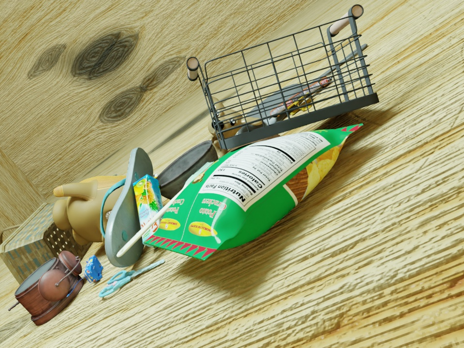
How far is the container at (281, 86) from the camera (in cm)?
63.6
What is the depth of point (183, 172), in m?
0.817
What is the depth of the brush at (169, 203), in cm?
71.4
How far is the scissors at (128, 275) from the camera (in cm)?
70.1
